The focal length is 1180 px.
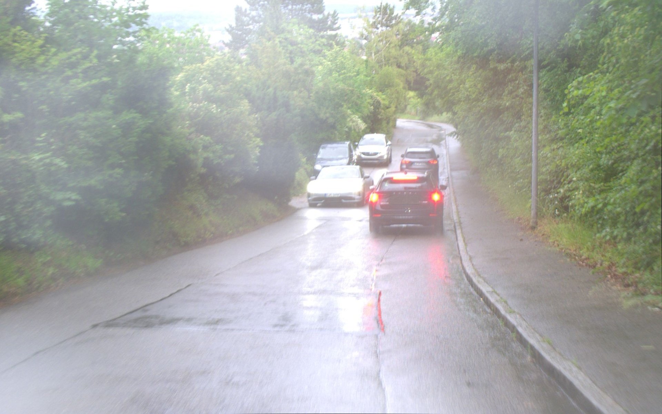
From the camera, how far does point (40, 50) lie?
55.0 ft

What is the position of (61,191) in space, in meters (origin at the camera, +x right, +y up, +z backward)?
(-3.62, 0.15, -16.01)

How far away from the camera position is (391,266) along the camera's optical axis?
60.3ft

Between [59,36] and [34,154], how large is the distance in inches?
172

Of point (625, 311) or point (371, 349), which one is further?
point (625, 311)

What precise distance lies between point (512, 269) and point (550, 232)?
766cm

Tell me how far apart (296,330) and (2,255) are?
3.66m

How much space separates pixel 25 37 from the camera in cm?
1702

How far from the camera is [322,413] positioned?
7.55 m

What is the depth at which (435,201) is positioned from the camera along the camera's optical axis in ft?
88.2

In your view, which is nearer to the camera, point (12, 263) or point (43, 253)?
point (12, 263)

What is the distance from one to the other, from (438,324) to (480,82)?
33.6 meters

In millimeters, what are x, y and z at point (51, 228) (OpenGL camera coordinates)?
(-3493, -320, -14893)

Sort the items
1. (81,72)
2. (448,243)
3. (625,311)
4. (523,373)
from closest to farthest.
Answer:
(523,373), (625,311), (81,72), (448,243)

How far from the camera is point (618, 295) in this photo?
42.0ft

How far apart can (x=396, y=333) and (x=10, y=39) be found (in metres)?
10.4

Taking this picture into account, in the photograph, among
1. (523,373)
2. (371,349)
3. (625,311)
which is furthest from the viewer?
(625,311)

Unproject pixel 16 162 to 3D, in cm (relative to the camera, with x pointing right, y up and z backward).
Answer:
(-380, 49, -1435)

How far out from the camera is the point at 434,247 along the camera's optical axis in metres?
22.4

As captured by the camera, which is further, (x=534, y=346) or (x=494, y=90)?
(x=494, y=90)

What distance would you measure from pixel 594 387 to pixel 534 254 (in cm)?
1071

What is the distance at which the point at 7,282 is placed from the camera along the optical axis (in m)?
12.5

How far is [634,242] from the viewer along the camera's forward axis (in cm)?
1664
